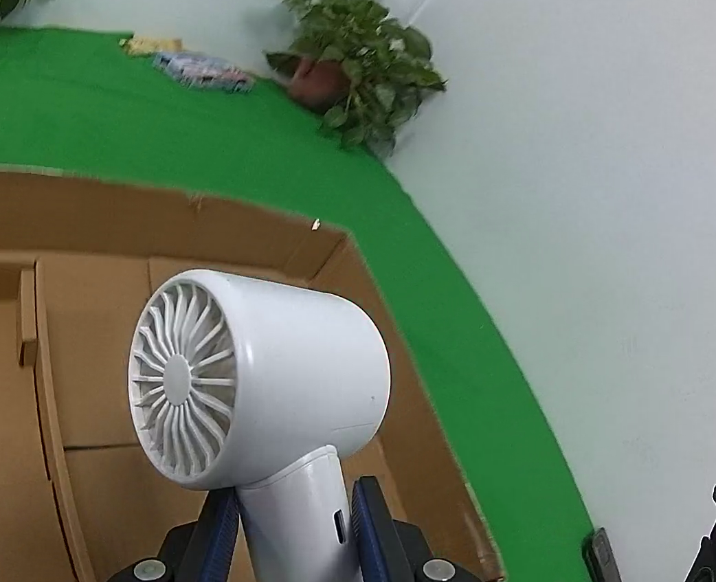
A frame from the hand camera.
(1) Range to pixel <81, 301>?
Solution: Approx. 10.6 in
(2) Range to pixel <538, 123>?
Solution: Approx. 28.0 in
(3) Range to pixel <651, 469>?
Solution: Approx. 19.2 in
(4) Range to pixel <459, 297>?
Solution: Approx. 27.7 in
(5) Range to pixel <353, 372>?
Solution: Approx. 4.2 in
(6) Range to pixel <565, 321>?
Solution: Approx. 25.3 in
